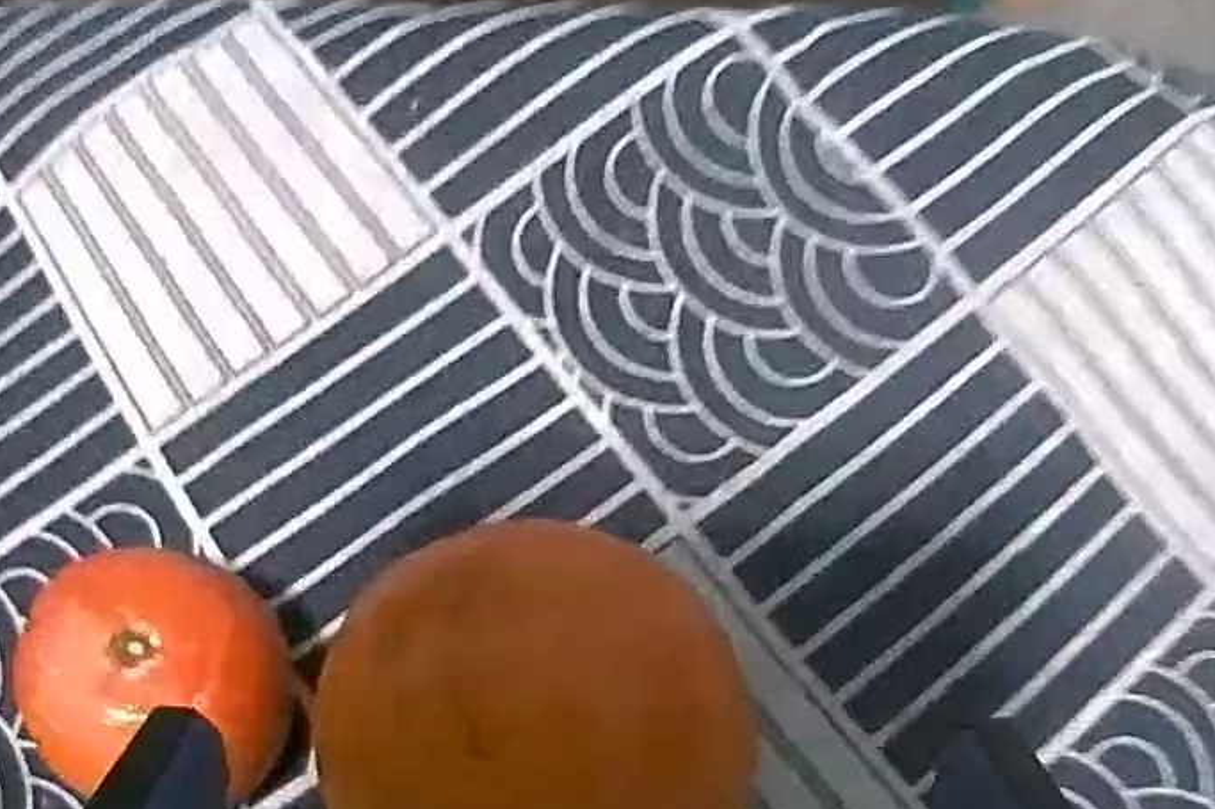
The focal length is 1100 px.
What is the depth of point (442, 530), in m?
0.20
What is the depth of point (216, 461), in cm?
20.2
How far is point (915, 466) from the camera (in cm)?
19.3
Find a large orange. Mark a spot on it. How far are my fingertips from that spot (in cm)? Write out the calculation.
Where the fingertips would meet: pixel (581, 749), depth ≈ 12.9 cm
Large orange: pixel (534, 736), depth ≈ 13.2 cm
Forward = object depth - fingertip depth = 13.2 - 12.9 = 0.3 cm
Right of the fingertips ≈ -0.6 cm
Down from the fingertips ≈ -0.1 cm
Straight-line distance = √(forward² + right² + down²) = √(0.3² + (-0.6)² + (-0.1)²) = 0.7 cm
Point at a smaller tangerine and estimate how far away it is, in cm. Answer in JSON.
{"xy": [130, 632], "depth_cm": 14.9}
